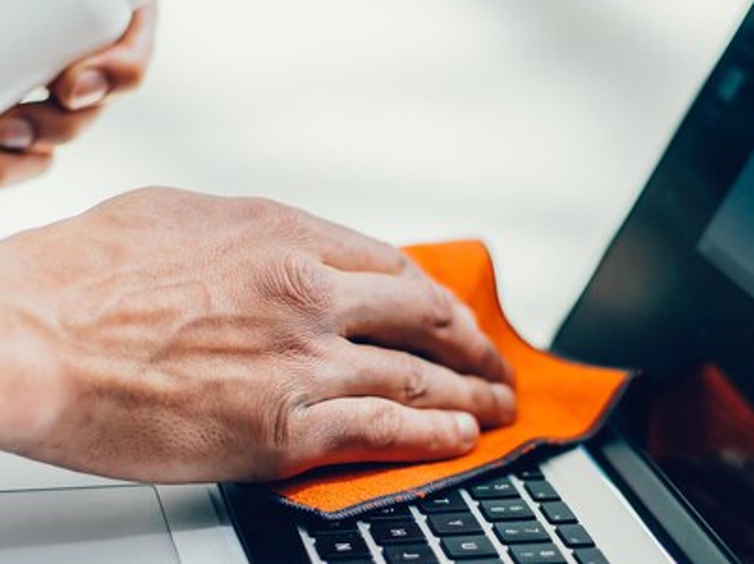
Query: Camera distance of the orange microfiber cloth?
Result: 21.8 in
Query: Please determine how far apart the orange microfiber cloth located at (540, 403) and the white spray bottle located at (12, 38) are.
Result: 8.3 in
Query: I want to know how far the surface at (696, 314) is from the surface at (215, 254).
Result: 6.5 in
Query: how far is it the surface at (529, 228) to the surface at (307, 344)
Result: 10.1 in
Query: Work out how far the white spray bottle located at (12, 38) is from the camera's viewpoint.
Result: 20.0 in
